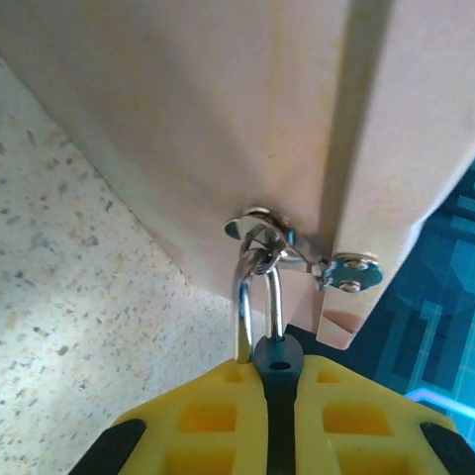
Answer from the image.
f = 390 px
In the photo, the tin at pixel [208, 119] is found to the left of the gripper.
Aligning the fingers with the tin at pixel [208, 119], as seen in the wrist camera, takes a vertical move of 6.1 centimeters up.
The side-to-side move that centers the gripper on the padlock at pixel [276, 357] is 0.1 centimeters to the left.
